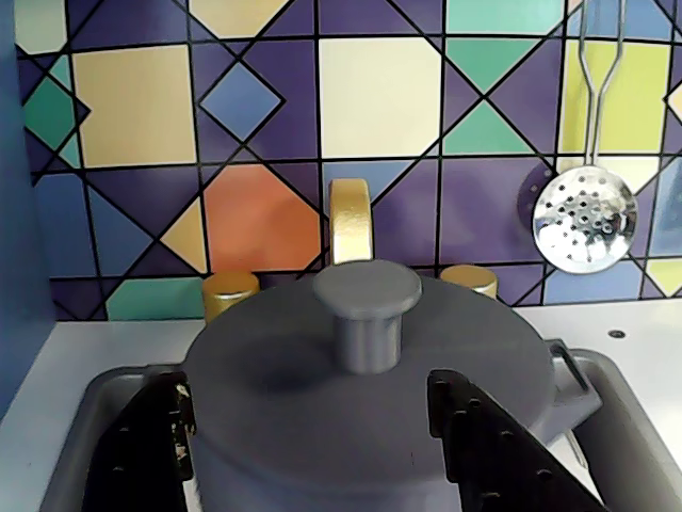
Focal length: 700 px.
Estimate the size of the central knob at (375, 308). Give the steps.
Physical span ≈ 2.7 cm
Opposite edges: (358, 261), (396, 364)
Span in pixels = √((396 − 358)² + (364 − 261)²) = 110 px
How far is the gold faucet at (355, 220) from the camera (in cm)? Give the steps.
Physical span ≈ 1.5 cm
Opposite edges: (330, 221), (371, 220)
Span in pixels = √((371 − 330)² + (221 − 220)²) = 41 px
Distance from the camera = focal length × physical span ÷ span in pixels = 700 × 1.5 ÷ 41 = 25.6 cm
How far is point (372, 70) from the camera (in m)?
0.296
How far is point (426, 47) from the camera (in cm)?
29.3
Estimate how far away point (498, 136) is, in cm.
31.2
